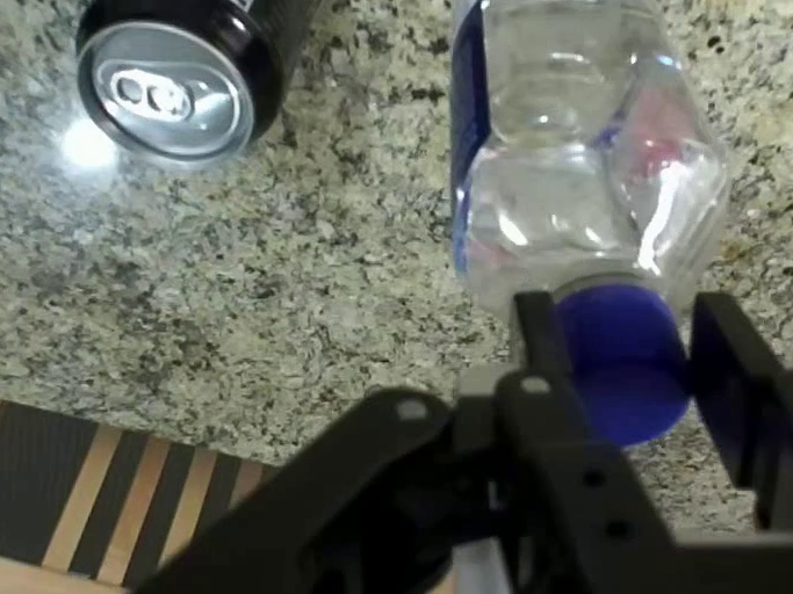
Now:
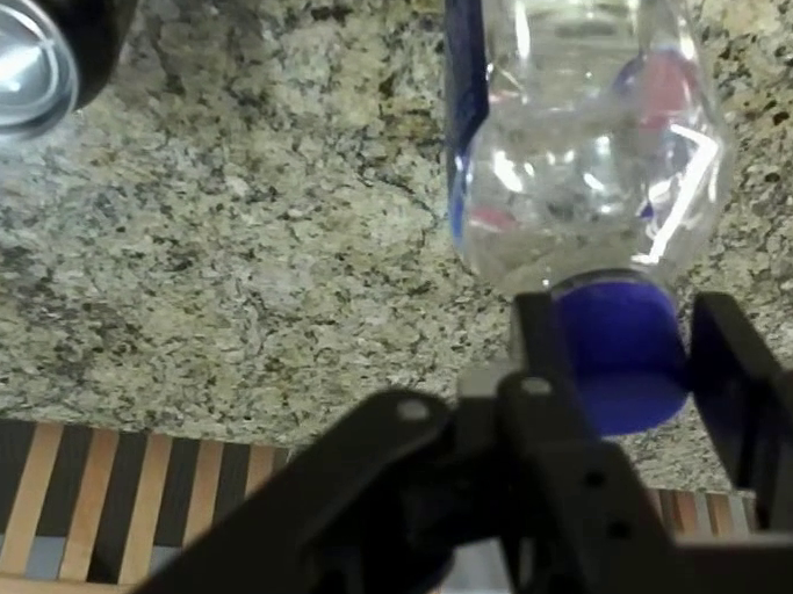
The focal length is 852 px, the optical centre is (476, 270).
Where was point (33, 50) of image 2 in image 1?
[225, 101]
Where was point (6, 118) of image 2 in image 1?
[191, 149]
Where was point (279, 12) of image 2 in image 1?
[385, 89]
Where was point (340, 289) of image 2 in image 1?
[398, 331]
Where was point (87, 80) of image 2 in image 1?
[258, 126]
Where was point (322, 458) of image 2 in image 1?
on the gripper
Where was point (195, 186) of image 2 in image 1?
[290, 225]
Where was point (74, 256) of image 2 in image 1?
[176, 276]
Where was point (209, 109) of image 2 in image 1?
[314, 162]
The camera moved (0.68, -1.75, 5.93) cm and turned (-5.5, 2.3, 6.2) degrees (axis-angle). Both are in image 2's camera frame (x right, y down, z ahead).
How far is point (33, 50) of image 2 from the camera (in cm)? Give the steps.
Match in image 1: (225, 101)
Lens distortion: small
With the camera's turn undone = (225, 101) rotated by (5.5, -2.3, -6.2) degrees = (159, 43)
Disparity in x = 159 - 33 = 126 px
Pixels from centre = 159 - 476 = -317 px
Depth = (focal length · move right - pixels from centre · move ahead) / disparity = (852 · 0.68 - (-317) · 5.93) / 126 = (579.36 - (-1879.81)) / 126 = 2459.17 / 126 = 19.5 cm
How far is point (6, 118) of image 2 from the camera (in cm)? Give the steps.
Match in image 1: (191, 149)
Lens distortion: small
With the camera's turn undone = (191, 149) rotated by (5.5, -2.3, -6.2) degrees = (131, 97)
Disparity in x = 131 - 6 = 125 px
Pixels from centre = 131 - 476 = -345 px
Depth = (focal length · move right - pixels from centre · move ahead) / disparity = (852 · 0.68 - (-345) · 5.93) / 125 = (579.36 - (-2045.85)) / 125 = 2625.21 / 125 = 21.0 cm
